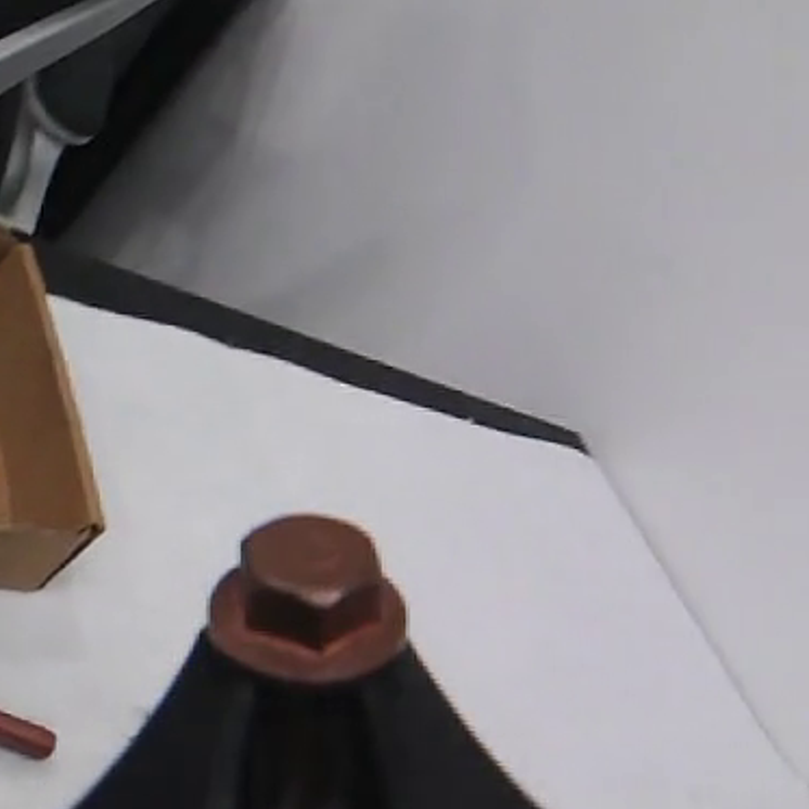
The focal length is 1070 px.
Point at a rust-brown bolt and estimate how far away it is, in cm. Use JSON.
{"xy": [311, 614], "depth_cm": 10.1}
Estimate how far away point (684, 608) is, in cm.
77.9
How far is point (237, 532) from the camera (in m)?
0.50
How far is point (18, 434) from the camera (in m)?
0.42
